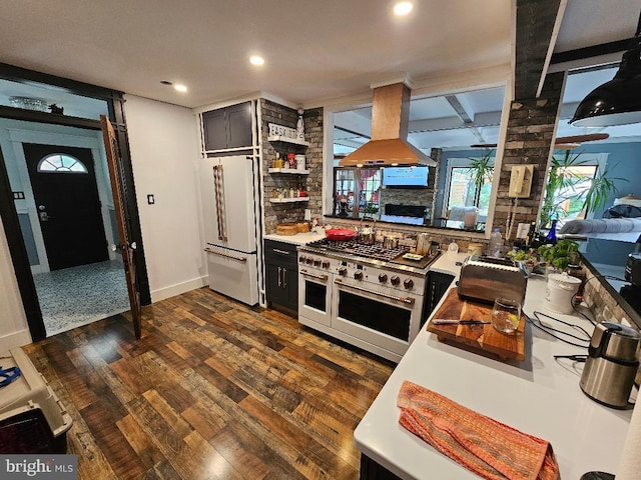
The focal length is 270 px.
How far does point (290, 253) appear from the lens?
2.91m

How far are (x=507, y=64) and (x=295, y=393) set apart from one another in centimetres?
308

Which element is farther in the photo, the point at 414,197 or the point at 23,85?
the point at 414,197

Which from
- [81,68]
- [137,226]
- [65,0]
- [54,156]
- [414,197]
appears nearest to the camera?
[65,0]

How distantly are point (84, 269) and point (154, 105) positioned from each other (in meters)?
3.23

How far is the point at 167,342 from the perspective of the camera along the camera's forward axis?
8.52ft

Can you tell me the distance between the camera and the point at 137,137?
10.1ft

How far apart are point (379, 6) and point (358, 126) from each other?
3156 mm

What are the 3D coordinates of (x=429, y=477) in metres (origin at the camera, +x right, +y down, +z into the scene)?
(0.25, 0.54, 0.61)

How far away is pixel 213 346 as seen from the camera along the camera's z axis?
8.34 ft

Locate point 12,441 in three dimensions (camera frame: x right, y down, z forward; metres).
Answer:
(-1.49, 0.97, 1.28)

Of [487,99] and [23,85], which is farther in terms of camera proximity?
[487,99]

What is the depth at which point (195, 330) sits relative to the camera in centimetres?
281

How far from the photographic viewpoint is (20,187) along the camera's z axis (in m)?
3.91

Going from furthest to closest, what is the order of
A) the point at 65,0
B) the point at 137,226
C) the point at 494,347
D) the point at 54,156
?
1. the point at 54,156
2. the point at 137,226
3. the point at 65,0
4. the point at 494,347

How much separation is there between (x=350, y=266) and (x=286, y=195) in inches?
54.5

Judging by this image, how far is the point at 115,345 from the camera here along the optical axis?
2545mm

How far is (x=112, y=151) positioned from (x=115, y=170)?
0.16 metres

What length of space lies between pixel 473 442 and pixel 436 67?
8.49ft

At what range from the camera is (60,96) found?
9.84ft

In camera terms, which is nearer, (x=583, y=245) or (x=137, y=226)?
(x=583, y=245)

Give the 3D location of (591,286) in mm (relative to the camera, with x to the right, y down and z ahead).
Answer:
(1513, 260, 1483)

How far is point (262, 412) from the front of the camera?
1840 mm
